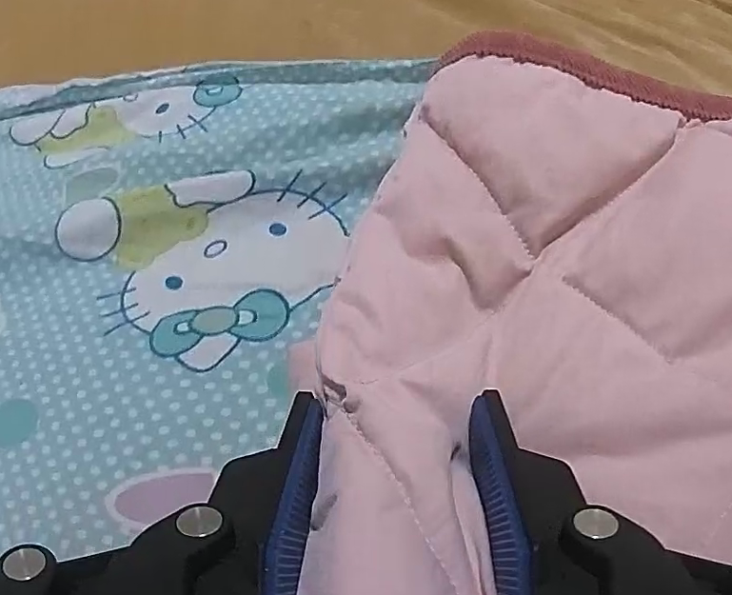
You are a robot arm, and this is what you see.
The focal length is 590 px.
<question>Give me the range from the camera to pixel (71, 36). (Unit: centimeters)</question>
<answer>about 37.1 centimetres</answer>
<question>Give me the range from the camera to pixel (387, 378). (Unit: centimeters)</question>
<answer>about 13.1 centimetres</answer>
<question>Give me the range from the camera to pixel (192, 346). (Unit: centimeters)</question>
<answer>about 20.6 centimetres</answer>
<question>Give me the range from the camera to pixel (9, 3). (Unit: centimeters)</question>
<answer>about 44.6 centimetres</answer>
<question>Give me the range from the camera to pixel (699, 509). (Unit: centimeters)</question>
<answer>about 10.1 centimetres</answer>
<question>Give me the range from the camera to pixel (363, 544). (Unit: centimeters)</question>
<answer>about 9.7 centimetres</answer>
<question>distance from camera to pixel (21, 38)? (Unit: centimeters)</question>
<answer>about 38.5 centimetres</answer>
